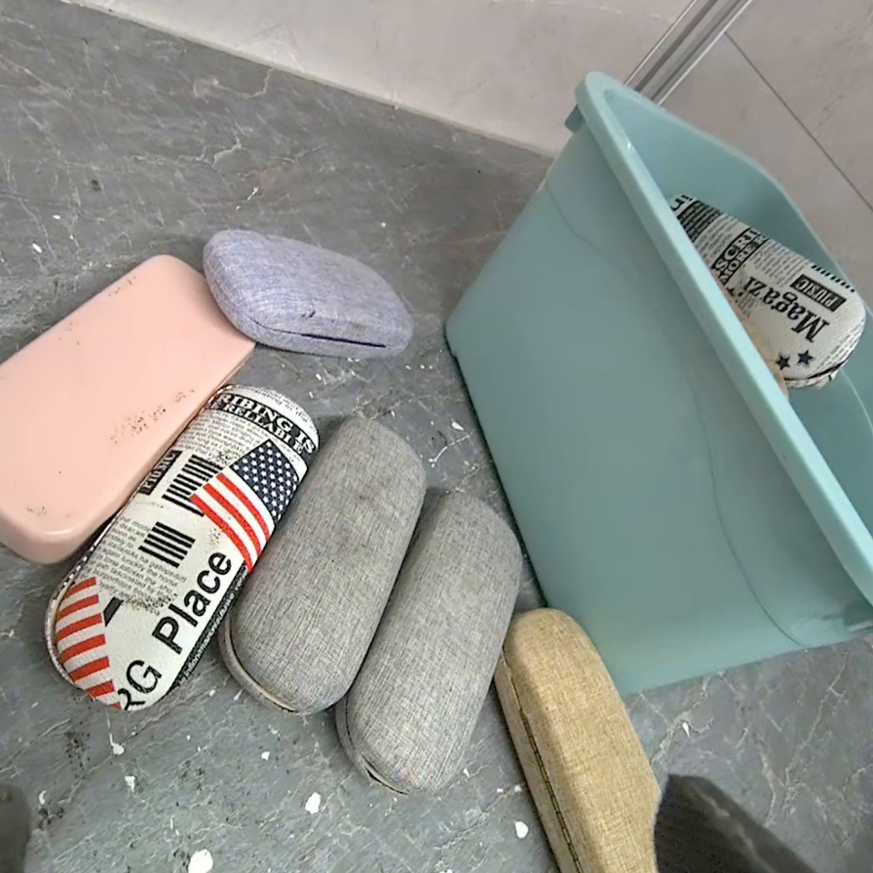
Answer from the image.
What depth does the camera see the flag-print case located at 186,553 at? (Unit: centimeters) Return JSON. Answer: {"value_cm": 26.2}
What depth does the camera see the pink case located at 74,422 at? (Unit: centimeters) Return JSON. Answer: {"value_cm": 27.2}
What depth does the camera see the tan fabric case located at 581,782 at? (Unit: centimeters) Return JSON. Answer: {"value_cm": 30.5}
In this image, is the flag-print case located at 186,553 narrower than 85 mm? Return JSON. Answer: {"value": true}
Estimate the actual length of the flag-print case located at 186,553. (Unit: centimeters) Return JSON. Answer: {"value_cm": 15.8}
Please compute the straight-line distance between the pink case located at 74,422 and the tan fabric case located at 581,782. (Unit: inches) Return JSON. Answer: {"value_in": 10.8}
